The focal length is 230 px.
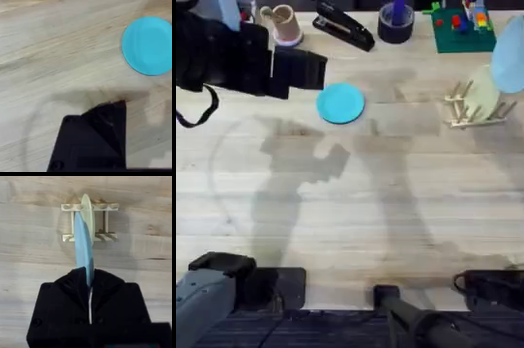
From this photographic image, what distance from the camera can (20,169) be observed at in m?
0.406

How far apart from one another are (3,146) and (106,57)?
236 mm

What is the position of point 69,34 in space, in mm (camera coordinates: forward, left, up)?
(433, 29, 96)

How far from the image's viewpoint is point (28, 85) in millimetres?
424

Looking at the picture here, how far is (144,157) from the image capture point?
1.302ft

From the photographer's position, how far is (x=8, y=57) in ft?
1.418

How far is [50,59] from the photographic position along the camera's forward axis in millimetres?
428

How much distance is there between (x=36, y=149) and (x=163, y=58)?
28.3 cm

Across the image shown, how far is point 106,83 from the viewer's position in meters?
0.418

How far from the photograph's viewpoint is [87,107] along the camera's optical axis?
413 millimetres

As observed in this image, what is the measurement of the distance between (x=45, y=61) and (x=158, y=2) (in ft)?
0.809

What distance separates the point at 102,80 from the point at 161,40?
0.456 ft

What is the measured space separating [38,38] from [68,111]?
0.144 metres

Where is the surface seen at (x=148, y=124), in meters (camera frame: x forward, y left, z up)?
(0.404, -0.116, -0.071)

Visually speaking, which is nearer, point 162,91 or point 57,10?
point 162,91

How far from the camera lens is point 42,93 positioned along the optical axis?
421 mm

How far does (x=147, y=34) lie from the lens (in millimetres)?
421

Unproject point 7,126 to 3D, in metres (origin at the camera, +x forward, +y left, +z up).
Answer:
(0.416, 0.132, -0.069)

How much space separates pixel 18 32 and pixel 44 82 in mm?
103
